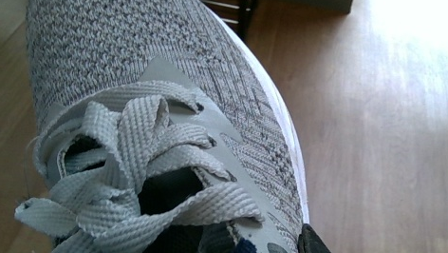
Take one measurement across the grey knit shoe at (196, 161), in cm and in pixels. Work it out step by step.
Real size ≈ 7.7 cm
Endpoints: (47, 181), (298, 149)
Size in pixels = sqrt((298 - 47)^2 + (181 - 149)^2) = 253 px
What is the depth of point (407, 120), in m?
0.82
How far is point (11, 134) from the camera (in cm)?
68.5
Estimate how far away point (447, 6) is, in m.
1.13
